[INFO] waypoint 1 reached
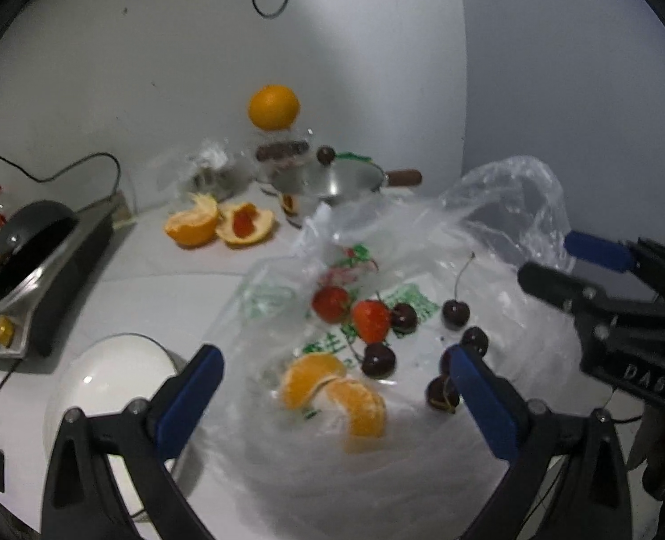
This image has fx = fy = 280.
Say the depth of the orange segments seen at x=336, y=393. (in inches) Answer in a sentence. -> The image puts the orange segments seen at x=336, y=393 at a depth of 7.3 inches.
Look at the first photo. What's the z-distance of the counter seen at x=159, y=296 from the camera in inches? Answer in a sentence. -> The distance between the lens and the counter seen at x=159, y=296 is 11.9 inches.
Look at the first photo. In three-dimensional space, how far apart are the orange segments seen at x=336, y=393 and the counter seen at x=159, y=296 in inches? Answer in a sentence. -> distance from the orange segments seen at x=336, y=393 to the counter seen at x=159, y=296 is roughly 10.3 inches
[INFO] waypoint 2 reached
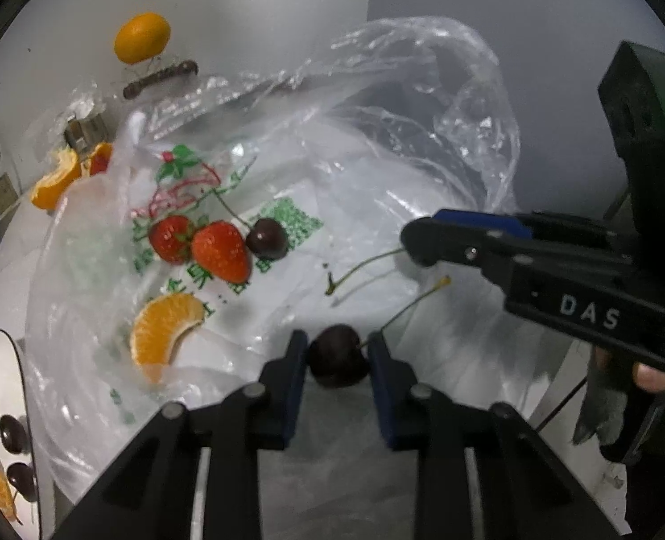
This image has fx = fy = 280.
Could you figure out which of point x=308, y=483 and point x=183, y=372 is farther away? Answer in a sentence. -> Between point x=308, y=483 and point x=183, y=372, the more distant from the lens is point x=183, y=372.
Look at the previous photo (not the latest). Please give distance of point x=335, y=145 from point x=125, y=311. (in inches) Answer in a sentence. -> Taking depth into account, point x=335, y=145 and point x=125, y=311 are 22.7 inches apart.
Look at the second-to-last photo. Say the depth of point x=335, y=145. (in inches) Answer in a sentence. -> The estimated depth of point x=335, y=145 from the camera is 24.8 inches.
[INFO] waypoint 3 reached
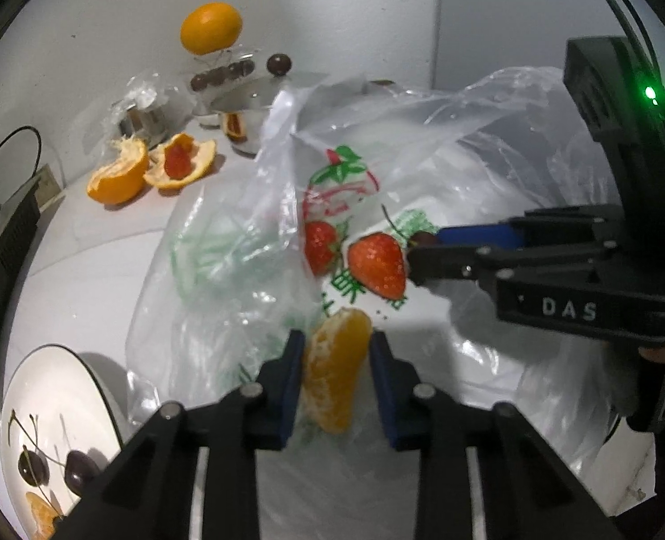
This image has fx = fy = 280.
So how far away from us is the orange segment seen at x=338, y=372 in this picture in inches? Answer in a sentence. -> The estimated depth of the orange segment seen at x=338, y=372 from the camera is 4.0 inches.
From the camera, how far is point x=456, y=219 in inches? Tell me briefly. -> Point x=456, y=219 is at a depth of 7.9 inches.
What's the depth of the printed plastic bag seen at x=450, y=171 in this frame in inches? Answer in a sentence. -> The printed plastic bag seen at x=450, y=171 appears at a camera distance of 7.9 inches.
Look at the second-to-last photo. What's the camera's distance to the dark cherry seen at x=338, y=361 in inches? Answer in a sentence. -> The camera is separated from the dark cherry seen at x=338, y=361 by 4.1 inches.
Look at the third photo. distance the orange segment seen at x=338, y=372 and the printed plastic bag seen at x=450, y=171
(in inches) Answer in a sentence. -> In the real scene, the orange segment seen at x=338, y=372 and the printed plastic bag seen at x=450, y=171 are separated by 7.2 inches, point to point.
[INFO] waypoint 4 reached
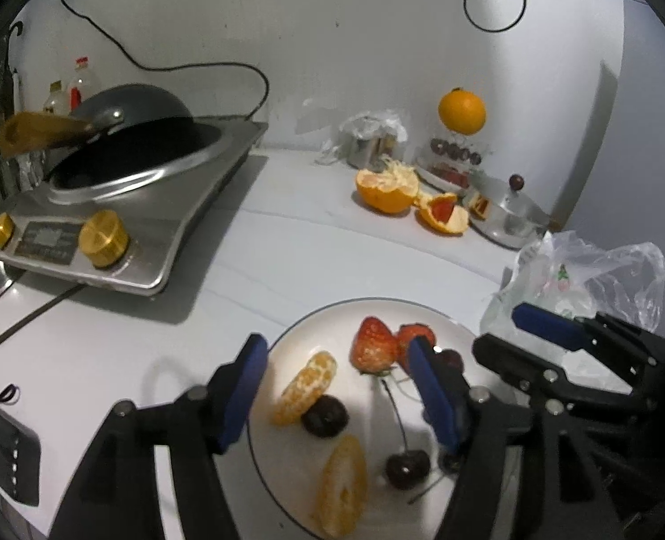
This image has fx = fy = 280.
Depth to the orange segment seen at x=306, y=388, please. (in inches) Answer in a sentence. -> The z-distance from the camera to the orange segment seen at x=306, y=388 is 5.6 inches.
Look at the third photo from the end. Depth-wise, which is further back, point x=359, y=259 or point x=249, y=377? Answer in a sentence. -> Given point x=359, y=259 and point x=249, y=377, the farther one from the lens is point x=359, y=259.
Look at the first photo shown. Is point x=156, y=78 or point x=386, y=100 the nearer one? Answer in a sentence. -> Of point x=156, y=78 and point x=386, y=100, the shallower in depth is point x=156, y=78.
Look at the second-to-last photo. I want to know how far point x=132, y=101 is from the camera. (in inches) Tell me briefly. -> The camera is separated from point x=132, y=101 by 10.3 inches.
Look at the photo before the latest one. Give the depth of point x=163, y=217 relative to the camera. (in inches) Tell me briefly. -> Along the camera's viewing axis, point x=163, y=217 is 8.8 inches out.
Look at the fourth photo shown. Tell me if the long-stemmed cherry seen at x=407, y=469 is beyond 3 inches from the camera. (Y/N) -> Y
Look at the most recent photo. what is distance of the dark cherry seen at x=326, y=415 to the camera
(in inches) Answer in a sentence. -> Seen from the camera, the dark cherry seen at x=326, y=415 lies at a depth of 5.5 inches.
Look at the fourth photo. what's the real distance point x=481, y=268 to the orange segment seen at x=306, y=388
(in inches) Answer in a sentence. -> The vector from point x=481, y=268 to the orange segment seen at x=306, y=388 has a length of 11.4 inches.
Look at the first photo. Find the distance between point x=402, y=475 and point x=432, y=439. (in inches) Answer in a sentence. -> Taking depth into account, point x=402, y=475 and point x=432, y=439 are 1.3 inches apart.
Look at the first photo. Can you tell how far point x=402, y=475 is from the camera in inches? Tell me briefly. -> The z-distance from the camera to point x=402, y=475 is 5.5 inches.
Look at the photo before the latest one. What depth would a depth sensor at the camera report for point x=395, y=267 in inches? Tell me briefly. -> Looking through the camera, point x=395, y=267 is about 5.8 inches away.
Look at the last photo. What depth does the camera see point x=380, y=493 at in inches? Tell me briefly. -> Measured from the camera, point x=380, y=493 is 4.8 inches away.
